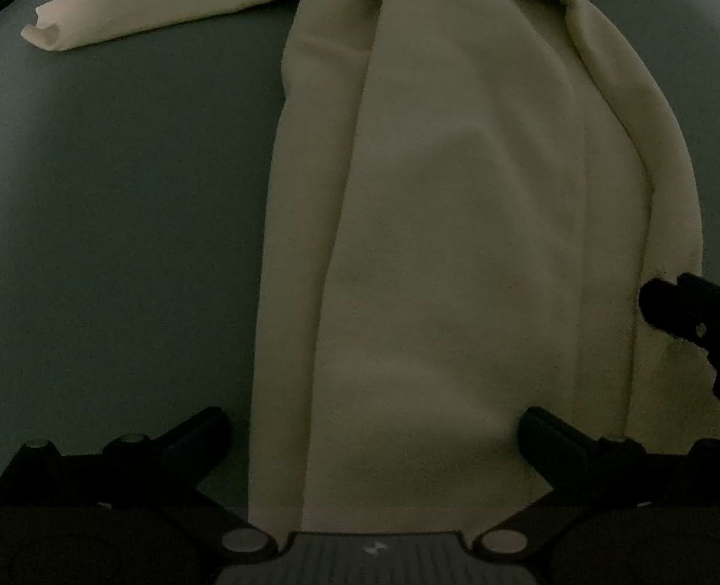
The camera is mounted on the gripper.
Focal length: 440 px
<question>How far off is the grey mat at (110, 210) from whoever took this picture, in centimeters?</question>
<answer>~14.9 cm</answer>
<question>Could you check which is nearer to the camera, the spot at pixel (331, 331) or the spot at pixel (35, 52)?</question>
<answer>the spot at pixel (331, 331)</answer>
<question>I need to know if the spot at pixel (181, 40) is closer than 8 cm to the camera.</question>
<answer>no</answer>
